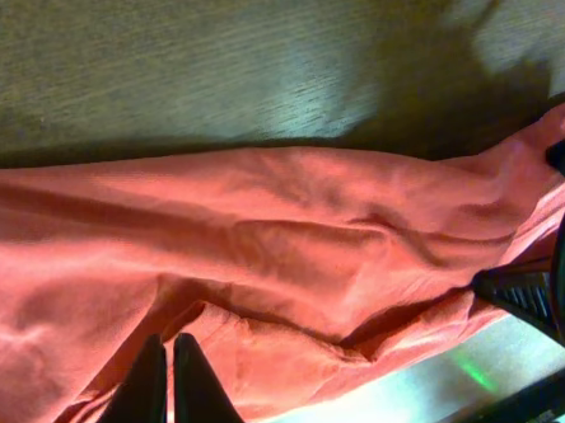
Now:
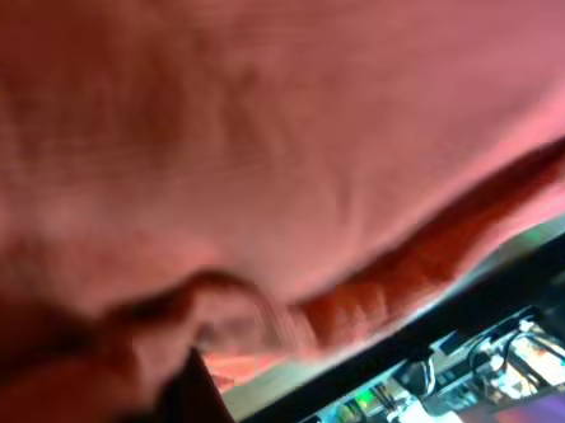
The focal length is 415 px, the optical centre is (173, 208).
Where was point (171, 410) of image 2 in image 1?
on the gripper
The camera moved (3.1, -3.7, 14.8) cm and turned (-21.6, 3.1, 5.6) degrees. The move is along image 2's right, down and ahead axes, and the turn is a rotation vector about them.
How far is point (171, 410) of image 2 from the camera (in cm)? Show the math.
In image 1: it moves with the camera, so can't triangulate
Estimated depth ≈ 6.5 cm
